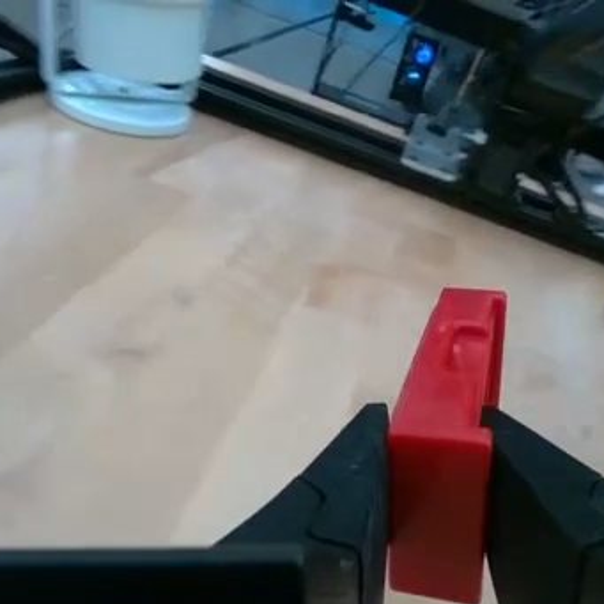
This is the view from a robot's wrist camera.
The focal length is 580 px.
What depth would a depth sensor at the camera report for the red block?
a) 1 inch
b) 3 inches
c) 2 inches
b
